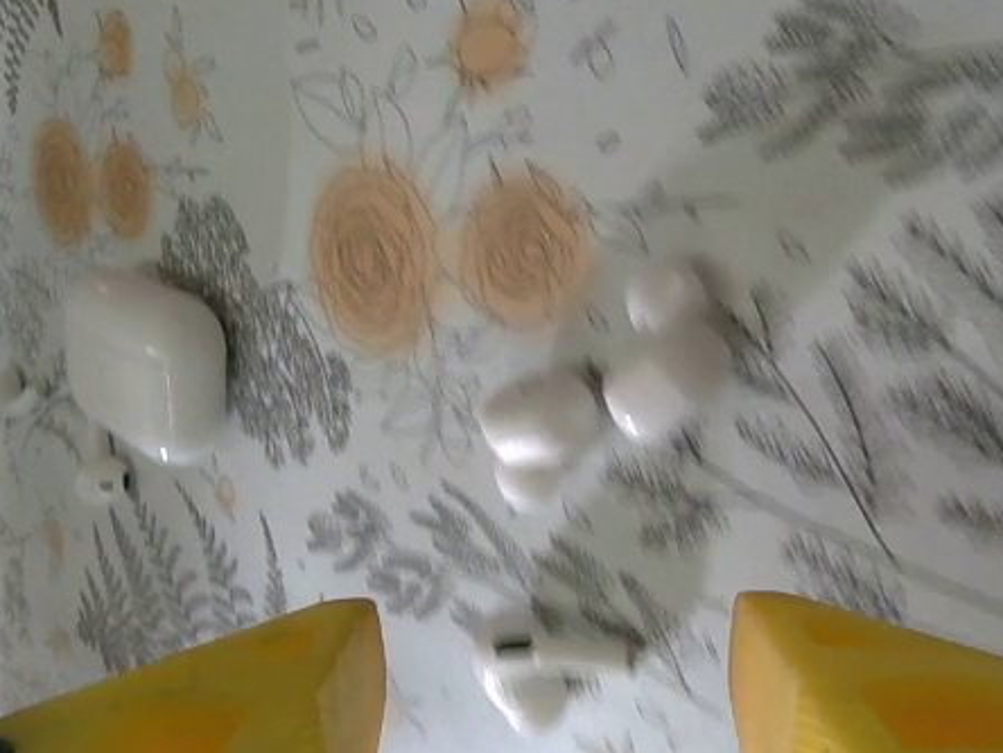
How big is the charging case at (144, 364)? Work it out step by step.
Actual span ≈ 4.5 cm
Edge pixels: (144, 277), (144, 453)
Span in pixels = 453 − 277 = 176 px
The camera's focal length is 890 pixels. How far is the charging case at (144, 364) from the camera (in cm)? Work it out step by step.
Distance = focal length × actual span / span in pixels = 890 × 4.5 / 176 = 22.8 cm
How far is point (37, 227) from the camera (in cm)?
29.0
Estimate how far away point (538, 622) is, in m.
0.170
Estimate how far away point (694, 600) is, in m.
0.147
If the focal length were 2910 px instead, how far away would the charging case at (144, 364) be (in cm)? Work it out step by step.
Distance = focal length × actual span / span in pixels = 2910 × 4.5 / 176 = 74.4 cm
